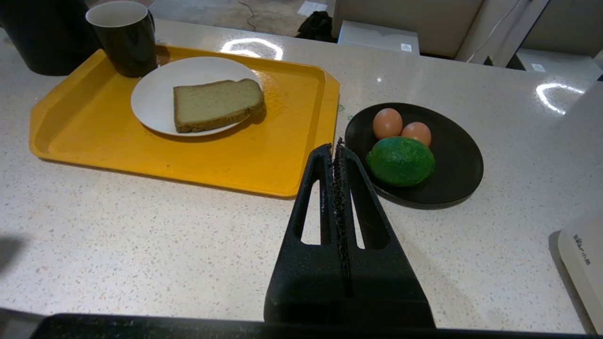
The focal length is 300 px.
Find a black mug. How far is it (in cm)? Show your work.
Pixel: (125, 37)
Opposite edges: (103, 49), (153, 21)
Span in the image = √((153 − 103)² + (49 − 21)²) = 57 px
True span ≈ 9.1 cm
Depth = focal length × true span / span in the image = 300 × 9.1 / 57 = 47.9 cm
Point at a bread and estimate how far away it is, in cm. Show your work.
Pixel: (216, 104)
Opposite edges: (174, 111), (264, 99)
Span in the image = √((264 − 174)² + (111 − 99)²) = 91 px
True span ≈ 13.3 cm
Depth = focal length × true span / span in the image = 300 × 13.3 / 91 = 43.8 cm
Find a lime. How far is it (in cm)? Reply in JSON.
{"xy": [400, 161], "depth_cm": 37.8}
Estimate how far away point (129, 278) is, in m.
0.323
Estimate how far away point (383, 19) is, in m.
1.971
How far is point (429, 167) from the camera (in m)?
0.388
